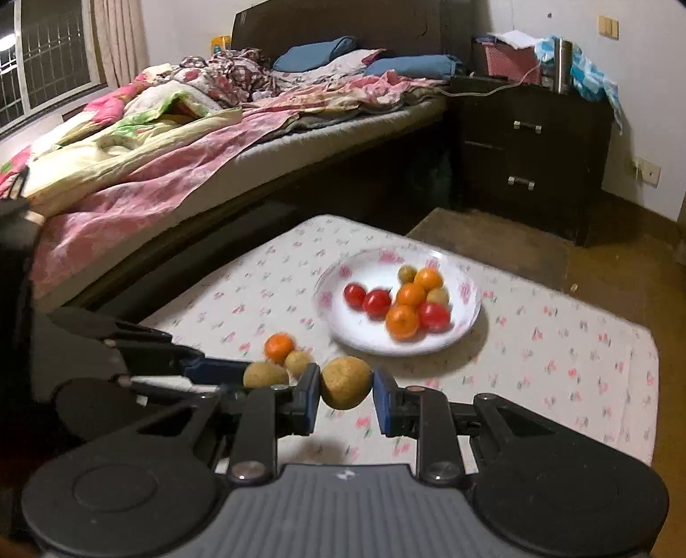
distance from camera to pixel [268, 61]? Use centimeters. approx. 124.3cm
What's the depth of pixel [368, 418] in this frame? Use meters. approx. 0.268m
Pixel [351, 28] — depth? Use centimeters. approx. 119.1cm
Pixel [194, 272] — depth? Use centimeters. approx. 45.0cm
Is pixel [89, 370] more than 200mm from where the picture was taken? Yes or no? no
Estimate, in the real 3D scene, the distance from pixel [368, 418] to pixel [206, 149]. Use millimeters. approx. 417mm
